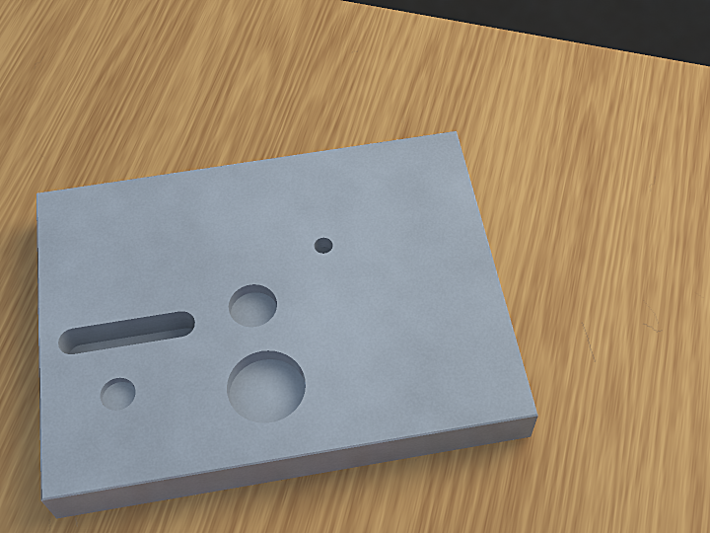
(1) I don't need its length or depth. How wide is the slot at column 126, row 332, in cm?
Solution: 1 cm
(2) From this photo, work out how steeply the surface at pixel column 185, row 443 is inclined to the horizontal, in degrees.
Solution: 0°
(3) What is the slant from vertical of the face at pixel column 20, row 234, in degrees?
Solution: 90°
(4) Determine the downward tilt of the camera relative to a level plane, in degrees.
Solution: 59°
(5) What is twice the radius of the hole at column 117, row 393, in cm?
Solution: 1 cm
